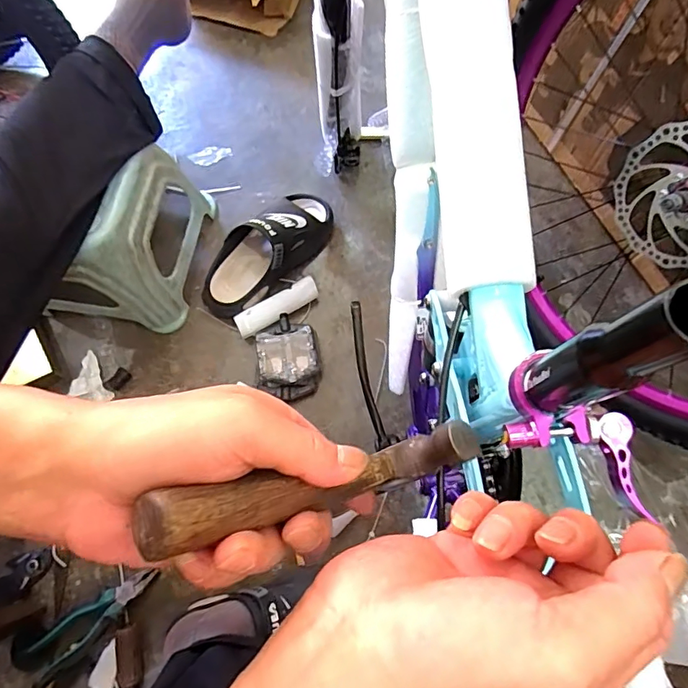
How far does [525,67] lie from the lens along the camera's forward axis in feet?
2.071

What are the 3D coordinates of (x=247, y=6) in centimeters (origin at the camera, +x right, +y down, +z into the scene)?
(-19.8, -69.3, 96.1)

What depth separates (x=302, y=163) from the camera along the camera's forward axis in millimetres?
895

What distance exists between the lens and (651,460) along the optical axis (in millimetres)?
742

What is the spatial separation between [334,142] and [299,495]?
0.752m

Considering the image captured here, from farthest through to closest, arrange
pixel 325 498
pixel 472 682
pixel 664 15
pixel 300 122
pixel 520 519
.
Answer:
pixel 300 122, pixel 664 15, pixel 325 498, pixel 520 519, pixel 472 682

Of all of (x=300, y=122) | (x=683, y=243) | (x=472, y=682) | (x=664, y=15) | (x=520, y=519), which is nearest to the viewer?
(x=472, y=682)

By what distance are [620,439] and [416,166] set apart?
1.124ft

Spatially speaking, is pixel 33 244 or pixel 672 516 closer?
pixel 33 244

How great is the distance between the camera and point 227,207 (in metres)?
0.875

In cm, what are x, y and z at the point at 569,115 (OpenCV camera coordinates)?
(38.3, -38.9, 79.7)

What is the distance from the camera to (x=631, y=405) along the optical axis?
655 millimetres

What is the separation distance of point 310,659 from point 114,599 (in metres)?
0.653

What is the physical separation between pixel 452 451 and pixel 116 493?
16.7 centimetres

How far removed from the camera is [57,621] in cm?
66.0

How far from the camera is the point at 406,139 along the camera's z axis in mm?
470

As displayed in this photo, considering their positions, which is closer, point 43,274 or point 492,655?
point 492,655

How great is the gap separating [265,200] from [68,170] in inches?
13.86

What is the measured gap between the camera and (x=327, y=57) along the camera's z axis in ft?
2.276

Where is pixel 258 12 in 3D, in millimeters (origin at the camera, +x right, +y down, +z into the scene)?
(-178, -687, 969)

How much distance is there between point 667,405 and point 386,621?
24.13 inches

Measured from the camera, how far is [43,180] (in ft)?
1.846

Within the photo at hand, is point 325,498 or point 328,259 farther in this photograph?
point 328,259
